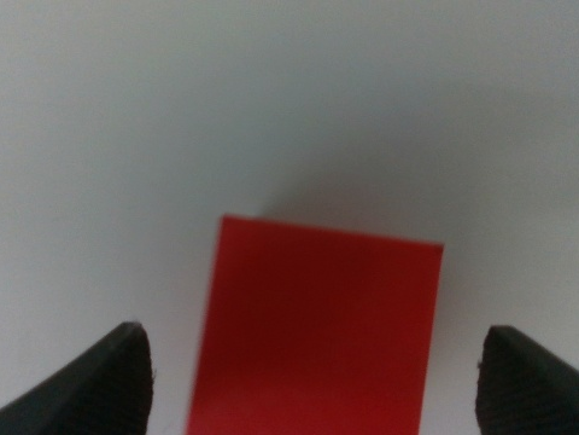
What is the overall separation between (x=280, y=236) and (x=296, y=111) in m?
0.058

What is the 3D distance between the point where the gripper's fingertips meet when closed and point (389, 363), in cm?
1.7

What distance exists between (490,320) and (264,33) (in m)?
0.111

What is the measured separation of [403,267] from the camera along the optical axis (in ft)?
0.406

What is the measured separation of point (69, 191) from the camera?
0.551 ft

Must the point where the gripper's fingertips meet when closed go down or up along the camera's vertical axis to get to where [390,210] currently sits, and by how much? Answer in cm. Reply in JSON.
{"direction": "up", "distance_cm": 3.5}

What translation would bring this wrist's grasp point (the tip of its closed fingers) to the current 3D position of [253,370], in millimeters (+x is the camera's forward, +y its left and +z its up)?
(1, 12, -1)

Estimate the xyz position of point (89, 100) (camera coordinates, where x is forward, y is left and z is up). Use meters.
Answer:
(0.169, 0.062, 0.036)

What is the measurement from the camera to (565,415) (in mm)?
87

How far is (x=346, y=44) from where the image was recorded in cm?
16.9

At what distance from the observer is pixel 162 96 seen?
16.9 cm

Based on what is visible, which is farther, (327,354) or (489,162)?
(489,162)

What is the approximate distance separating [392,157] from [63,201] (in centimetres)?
10.2

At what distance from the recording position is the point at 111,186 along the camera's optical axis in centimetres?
16.8

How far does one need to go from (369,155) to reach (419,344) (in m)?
0.065

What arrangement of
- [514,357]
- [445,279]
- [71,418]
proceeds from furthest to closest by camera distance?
[445,279] > [514,357] > [71,418]

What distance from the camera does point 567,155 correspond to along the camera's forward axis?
6.51 inches

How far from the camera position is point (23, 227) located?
168mm

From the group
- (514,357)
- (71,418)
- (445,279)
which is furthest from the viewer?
(445,279)

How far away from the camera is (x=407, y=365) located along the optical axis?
0.121m

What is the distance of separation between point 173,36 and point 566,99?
0.121 metres

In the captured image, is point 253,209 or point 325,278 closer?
point 325,278

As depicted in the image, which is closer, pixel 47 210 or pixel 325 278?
pixel 325 278

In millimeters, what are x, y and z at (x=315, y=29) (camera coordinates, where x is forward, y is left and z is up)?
(170, -8, 58)

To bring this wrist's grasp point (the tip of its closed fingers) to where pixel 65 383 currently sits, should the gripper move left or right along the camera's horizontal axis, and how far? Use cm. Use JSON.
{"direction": "left", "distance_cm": 4.1}

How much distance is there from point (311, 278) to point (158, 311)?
65 mm

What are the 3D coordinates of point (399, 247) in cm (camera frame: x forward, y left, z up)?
(12.5, -2.5, -0.7)
